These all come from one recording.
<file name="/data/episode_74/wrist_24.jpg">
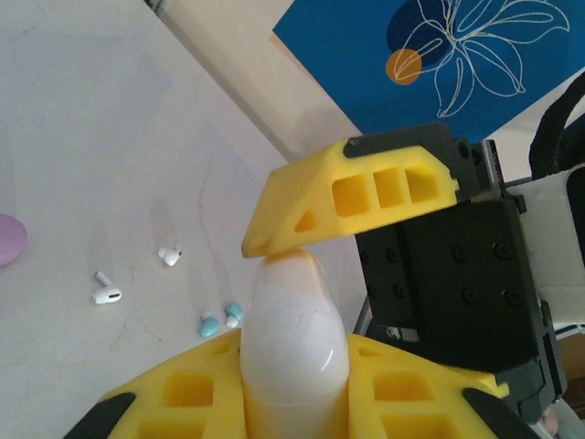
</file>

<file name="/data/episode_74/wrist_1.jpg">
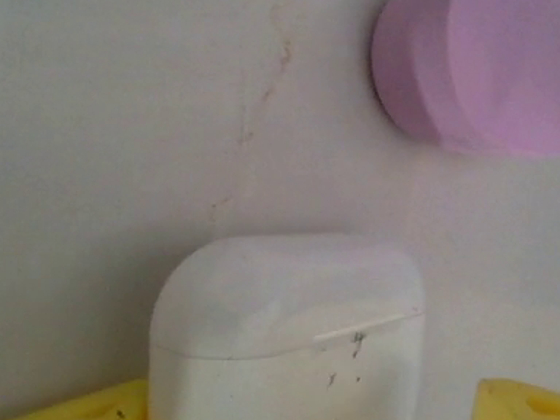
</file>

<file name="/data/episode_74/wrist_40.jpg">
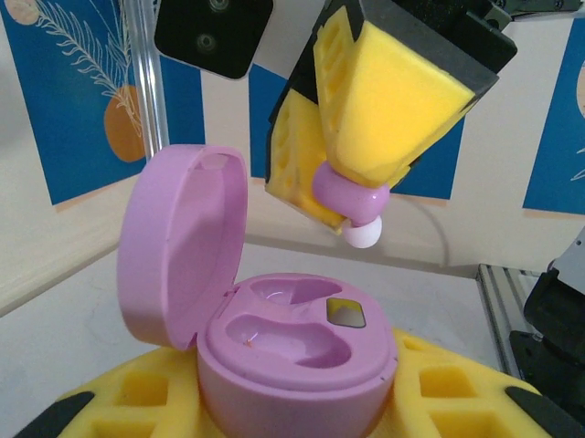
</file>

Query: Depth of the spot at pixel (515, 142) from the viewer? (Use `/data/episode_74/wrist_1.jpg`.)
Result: 0.121 meters
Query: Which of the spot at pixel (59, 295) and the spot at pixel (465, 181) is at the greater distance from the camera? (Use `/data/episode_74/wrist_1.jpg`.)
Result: the spot at pixel (465, 181)
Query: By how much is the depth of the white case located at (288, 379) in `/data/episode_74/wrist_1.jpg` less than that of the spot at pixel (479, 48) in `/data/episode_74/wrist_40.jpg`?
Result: 0.042 meters
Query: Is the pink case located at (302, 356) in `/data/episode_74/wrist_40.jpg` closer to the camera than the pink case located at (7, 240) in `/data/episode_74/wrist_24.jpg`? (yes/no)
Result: yes
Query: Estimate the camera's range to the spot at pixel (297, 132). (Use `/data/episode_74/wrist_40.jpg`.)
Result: 0.122 meters
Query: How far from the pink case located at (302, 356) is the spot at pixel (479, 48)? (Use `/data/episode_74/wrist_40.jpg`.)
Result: 0.123 meters
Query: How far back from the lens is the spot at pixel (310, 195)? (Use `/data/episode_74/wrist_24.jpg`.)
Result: 0.096 meters
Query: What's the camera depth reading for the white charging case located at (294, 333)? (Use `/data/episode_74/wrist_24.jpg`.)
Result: 0.065 meters
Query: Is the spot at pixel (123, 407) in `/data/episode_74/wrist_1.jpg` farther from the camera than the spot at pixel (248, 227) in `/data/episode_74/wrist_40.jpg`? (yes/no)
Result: no
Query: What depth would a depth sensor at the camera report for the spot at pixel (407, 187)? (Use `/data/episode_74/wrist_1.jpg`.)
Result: 0.134 meters
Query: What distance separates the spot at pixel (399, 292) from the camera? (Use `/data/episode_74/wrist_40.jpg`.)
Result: 0.617 meters
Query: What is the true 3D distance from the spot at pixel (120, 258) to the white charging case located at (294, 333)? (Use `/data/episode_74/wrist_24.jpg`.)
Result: 0.337 meters
